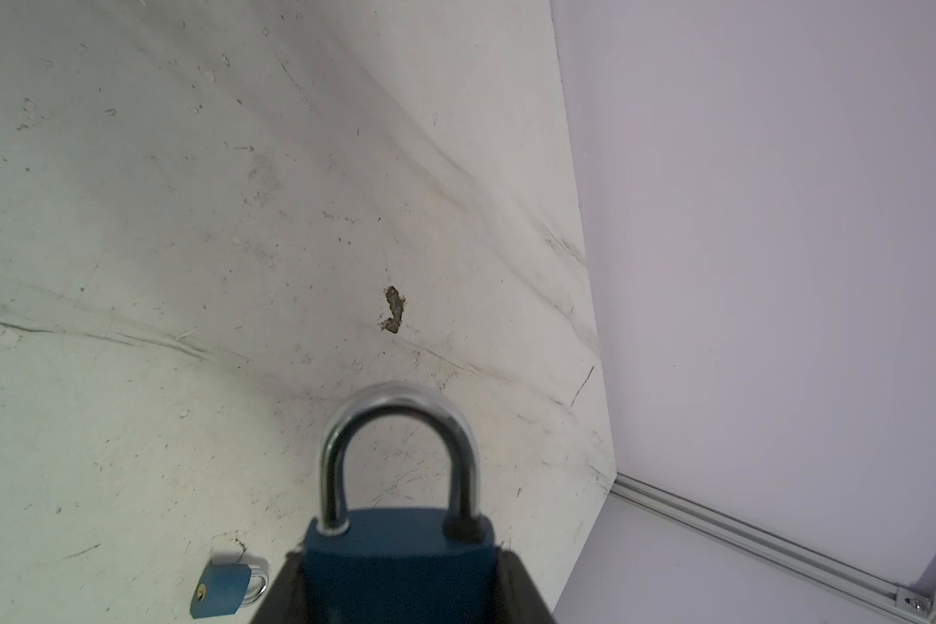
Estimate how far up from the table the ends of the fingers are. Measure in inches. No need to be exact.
The tips are 7 in up.
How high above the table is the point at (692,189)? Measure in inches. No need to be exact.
It's 4 in up.
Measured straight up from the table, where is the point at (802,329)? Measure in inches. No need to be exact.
It's 8 in up.
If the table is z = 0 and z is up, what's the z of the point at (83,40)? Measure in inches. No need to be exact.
Its height is 0 in.
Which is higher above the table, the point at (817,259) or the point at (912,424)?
The point at (912,424) is higher.
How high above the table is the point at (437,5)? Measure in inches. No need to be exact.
Its height is 0 in.
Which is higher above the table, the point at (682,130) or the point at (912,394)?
It's the point at (912,394).
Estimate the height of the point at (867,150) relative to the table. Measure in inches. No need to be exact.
Its height is 9 in.
